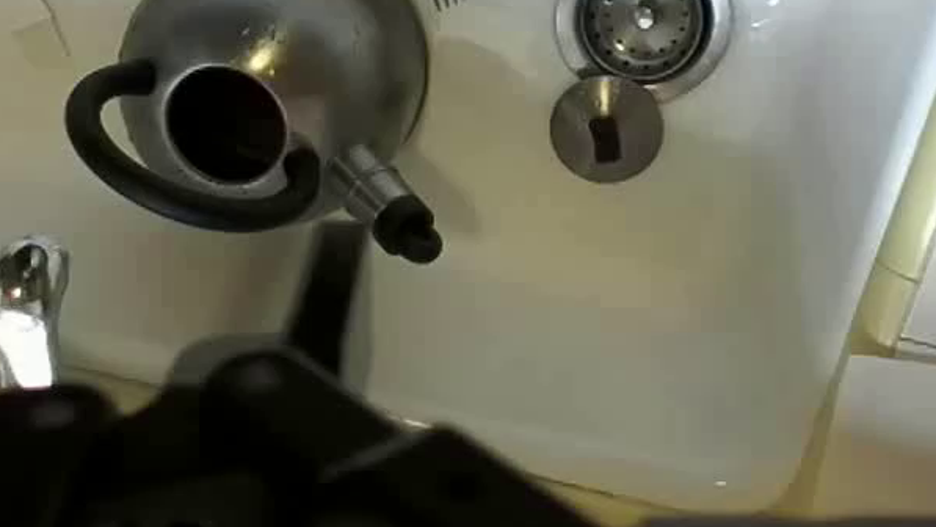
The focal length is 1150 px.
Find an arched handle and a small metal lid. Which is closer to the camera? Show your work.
Arched handle: at (126, 79), depth ~ 65.5 cm
Small metal lid: at (607, 130), depth ~ 73.9 cm
Comparison: 65.5 < 73.9
Closer: arched handle
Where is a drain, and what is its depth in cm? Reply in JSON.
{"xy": [642, 8], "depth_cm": 73.7}
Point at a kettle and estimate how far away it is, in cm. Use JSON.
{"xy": [265, 79], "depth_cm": 66.3}
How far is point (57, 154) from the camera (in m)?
0.837
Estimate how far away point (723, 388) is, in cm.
73.0
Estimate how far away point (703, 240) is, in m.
0.781
